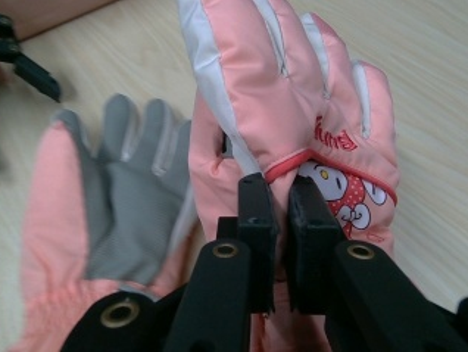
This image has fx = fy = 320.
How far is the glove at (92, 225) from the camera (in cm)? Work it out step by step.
Real size: about 9.7 cm
Endpoints: (26, 218), (188, 235)
Size in the image = sqrt((188 - 26)^2 + (235 - 218)^2) = 163 px
Depth = focal length * real size / size in the image = 320 * 9.7 / 163 = 19.0 cm
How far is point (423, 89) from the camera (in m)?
0.27
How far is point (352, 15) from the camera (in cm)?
32.2
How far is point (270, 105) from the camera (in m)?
0.10
